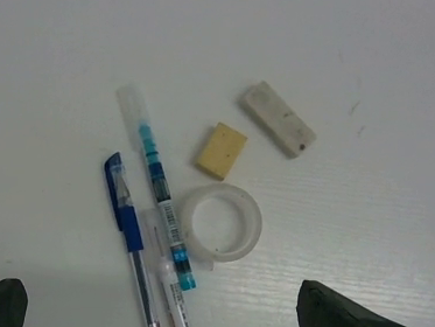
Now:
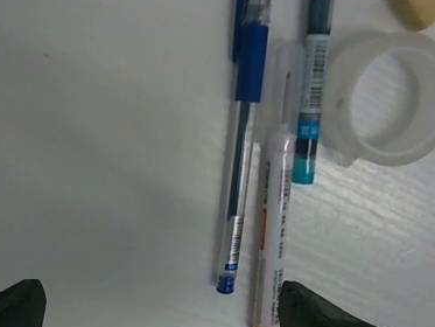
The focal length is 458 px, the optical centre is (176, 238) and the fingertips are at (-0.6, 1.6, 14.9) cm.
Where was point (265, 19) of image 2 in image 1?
[130, 202]
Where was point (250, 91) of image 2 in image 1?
[135, 244]
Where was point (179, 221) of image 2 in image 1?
out of view
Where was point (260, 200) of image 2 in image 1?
[165, 308]
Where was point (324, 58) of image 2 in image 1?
[172, 212]
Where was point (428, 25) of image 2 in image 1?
[224, 176]
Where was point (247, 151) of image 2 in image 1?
[147, 280]
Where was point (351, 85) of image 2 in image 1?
[190, 221]
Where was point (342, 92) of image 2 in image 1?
[187, 227]
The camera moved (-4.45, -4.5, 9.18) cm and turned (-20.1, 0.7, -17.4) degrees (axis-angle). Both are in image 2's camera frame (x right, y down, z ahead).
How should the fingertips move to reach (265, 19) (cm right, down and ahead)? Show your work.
Same point in image 1: (130, 202)
Lens distortion: small
With the camera's turn undone = (130, 202) rotated by (20.1, -0.7, 17.4) degrees = (160, 16)
Shift in x = 160 - 265 = -105 px
Pixels from centre = 160 - 176 = -16 px
Depth = (focal length * move right - pixels from centre * move ahead) / shift = (458 * (-4.45) - (-16) * 9.18) / (-105) = (-2038.1 - (-146.88)) / (-105) = -1891.22 / (-105) = 18.0 cm
Right of the camera = (x - centre x) * depth / focal length = (265 - 176) * 18.0 / 458 = 3.5 cm
Down from the camera = (y - centre y) * depth / focal length = (19 - 238) * 18.0 / 458 = -8.6 cm
From the fingertips = (right, down, depth) - fingertips = (3.5, -8.6, 18.0) - (-0.6, 1.6, 14.9) = (4.1, -10.2, 3.1) cm
Between the fingers? no
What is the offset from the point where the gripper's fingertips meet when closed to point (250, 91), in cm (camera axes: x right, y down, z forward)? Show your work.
Same point in image 1: (135, 244)
Lens distortion: small
With the camera's turn undone = (135, 244) rotated by (20.1, -0.7, 17.4) degrees = (152, 65)
Shift in x = 152 - 250 = -98 px
Pixels from centre = 152 - 176 = -24 px
Depth = (focal length * move right - pixels from centre * move ahead) / shift = (458 * (-4.45) - (-24) * 9.18) / (-98) = (-2038.1 - (-220.32)) / (-98) = -1817.78 / (-98) = 18.5 cm
Right of the camera = (x - centre x) * depth / focal length = (250 - 176) * 18.5 / 458 = 3.0 cm
Down from the camera = (y - centre y) * depth / focal length = (91 - 238) * 18.5 / 458 = -5.9 cm
From the fingertips = (right, down, depth) - fingertips = (3.0, -5.9, 18.5) - (-0.6, 1.6, 14.9) = (3.6, -7.5, 3.6) cm
Between the fingers? no
